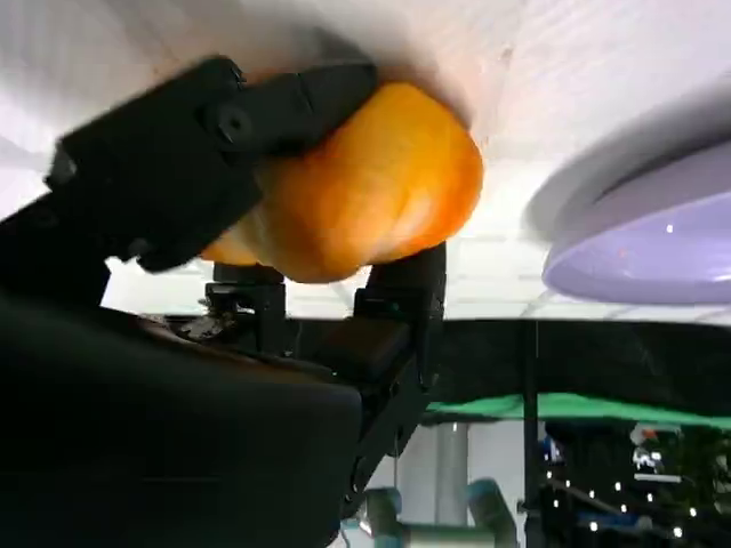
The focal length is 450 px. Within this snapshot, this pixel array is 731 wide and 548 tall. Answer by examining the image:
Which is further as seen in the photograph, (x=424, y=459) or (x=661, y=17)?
(x=424, y=459)

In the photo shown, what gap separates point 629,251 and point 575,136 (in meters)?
0.12

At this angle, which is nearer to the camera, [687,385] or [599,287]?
[599,287]

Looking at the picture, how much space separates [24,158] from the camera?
0.17 meters

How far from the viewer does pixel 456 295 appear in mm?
388

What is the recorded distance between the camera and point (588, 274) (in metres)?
0.24

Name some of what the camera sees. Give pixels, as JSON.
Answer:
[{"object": "bread", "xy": [366, 193]}]

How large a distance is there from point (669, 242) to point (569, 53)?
0.16m

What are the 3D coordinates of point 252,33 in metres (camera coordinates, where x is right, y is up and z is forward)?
(-0.027, 0.058, 0.105)

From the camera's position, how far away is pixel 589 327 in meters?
0.73

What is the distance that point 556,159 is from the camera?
0.16 meters

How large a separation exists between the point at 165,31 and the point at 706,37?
0.418ft

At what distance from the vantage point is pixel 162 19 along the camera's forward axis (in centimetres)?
10.1

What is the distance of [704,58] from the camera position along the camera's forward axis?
0.11 meters

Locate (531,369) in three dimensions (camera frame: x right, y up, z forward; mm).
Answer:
(265, -145, 714)

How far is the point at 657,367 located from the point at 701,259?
0.60 meters

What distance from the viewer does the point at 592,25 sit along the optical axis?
101 mm

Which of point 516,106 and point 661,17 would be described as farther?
point 516,106
